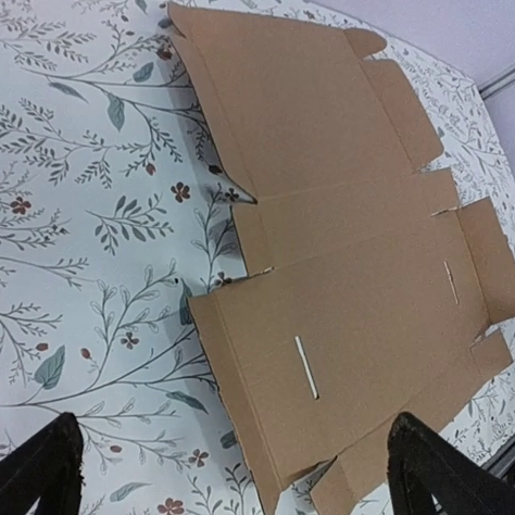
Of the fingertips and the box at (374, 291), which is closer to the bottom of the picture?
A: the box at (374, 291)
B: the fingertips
B
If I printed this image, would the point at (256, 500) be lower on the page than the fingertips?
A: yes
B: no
A
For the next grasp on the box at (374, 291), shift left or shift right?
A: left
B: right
B
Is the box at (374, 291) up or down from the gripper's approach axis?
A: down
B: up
A
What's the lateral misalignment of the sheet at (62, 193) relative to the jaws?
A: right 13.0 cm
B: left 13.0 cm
B
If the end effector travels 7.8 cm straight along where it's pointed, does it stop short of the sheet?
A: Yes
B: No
A
